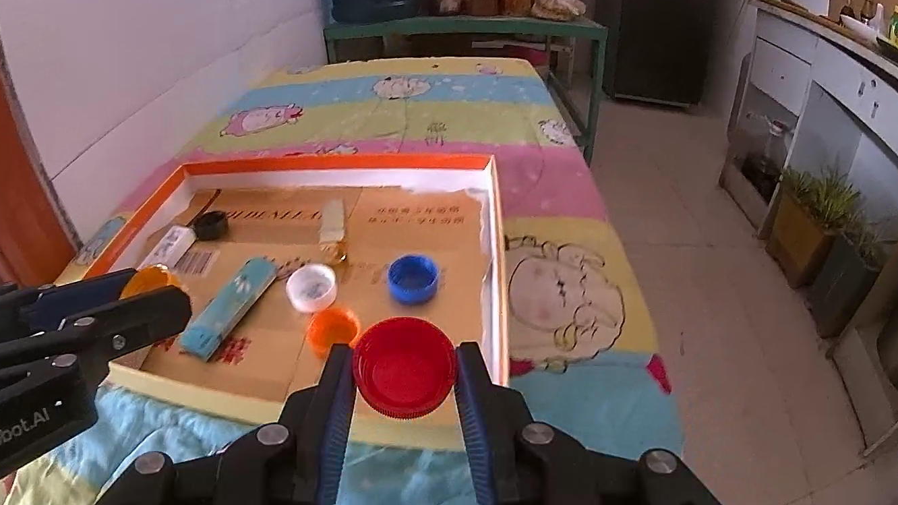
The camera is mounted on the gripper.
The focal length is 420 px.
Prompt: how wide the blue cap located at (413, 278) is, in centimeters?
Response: My estimate is 3.2 centimeters.

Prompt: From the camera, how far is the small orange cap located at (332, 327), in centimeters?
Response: Roughly 23.2 centimeters from the viewpoint.

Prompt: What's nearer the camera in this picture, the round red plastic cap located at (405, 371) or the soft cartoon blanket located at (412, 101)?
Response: The round red plastic cap is closer to the camera.

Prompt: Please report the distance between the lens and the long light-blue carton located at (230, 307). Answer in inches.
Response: Estimated at 9.5 inches.

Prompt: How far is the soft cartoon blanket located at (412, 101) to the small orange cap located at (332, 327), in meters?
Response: The distance is about 0.384 meters.

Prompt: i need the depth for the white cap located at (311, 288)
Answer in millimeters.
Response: It's roughly 252 millimeters from the lens.

